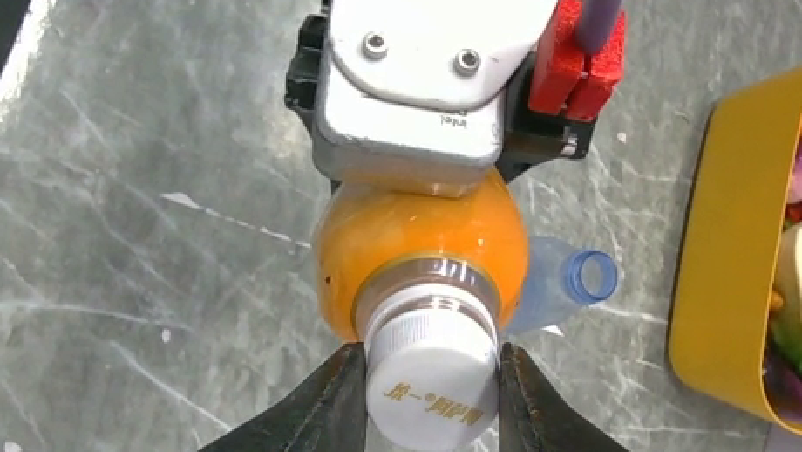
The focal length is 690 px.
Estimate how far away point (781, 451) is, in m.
0.690
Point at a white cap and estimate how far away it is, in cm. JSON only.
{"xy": [429, 349], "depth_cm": 13.8}
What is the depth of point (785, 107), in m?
0.539
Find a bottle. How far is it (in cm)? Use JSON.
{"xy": [421, 273], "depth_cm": 15.5}
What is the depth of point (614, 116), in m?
0.590
